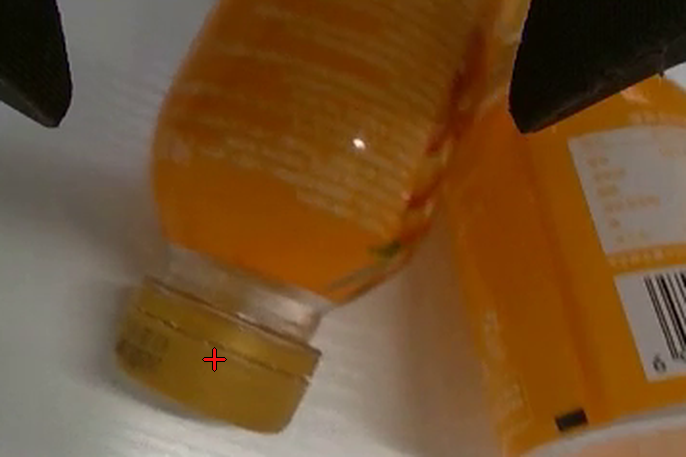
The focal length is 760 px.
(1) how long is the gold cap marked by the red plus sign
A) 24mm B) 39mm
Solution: B
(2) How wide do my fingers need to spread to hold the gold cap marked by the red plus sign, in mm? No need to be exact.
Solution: 18mm
